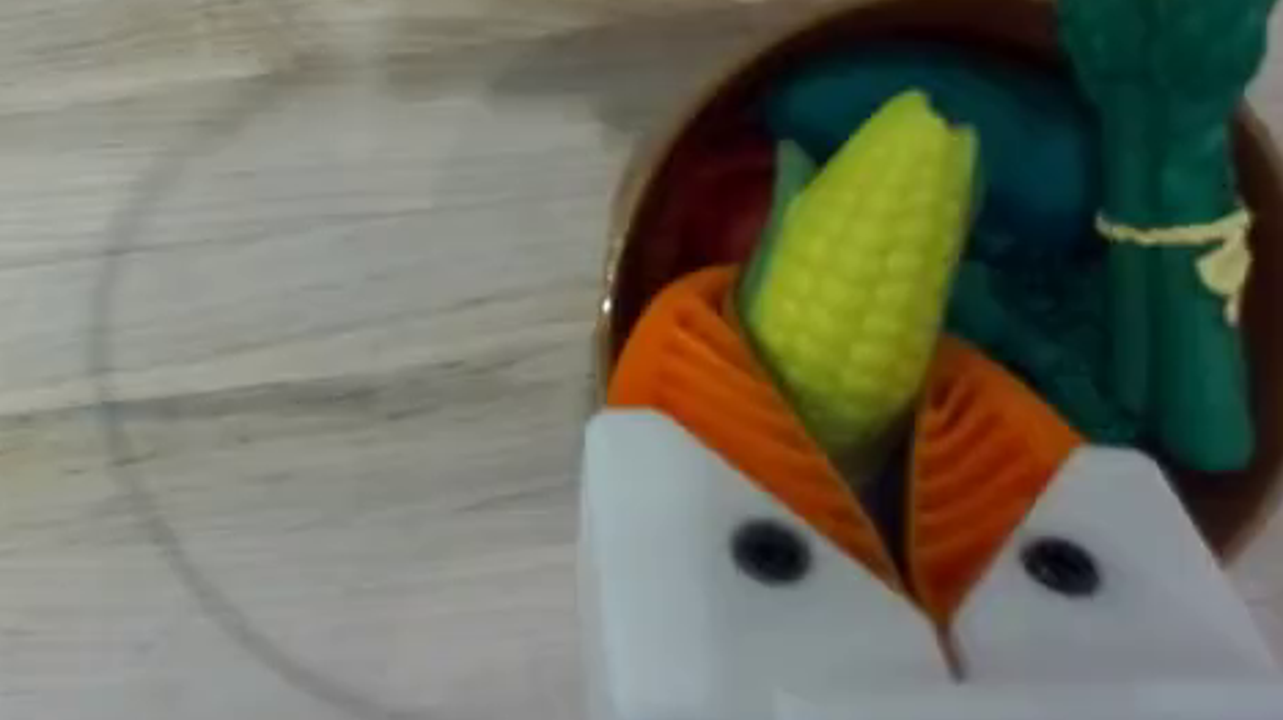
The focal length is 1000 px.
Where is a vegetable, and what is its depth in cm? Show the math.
Pixel: (866, 256)
Endpoints: (761, 240), (945, 305)
Size in the image = sqrt((945 - 761)**2 + (305 - 240)**2) = 195 px
True size ~ 3.3 cm
Depth = focal length * true size / size in the image = 1000 * 3.3 / 195 = 16.9 cm
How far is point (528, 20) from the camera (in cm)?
30.9
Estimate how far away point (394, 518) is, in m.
0.312
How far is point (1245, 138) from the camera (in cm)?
19.9
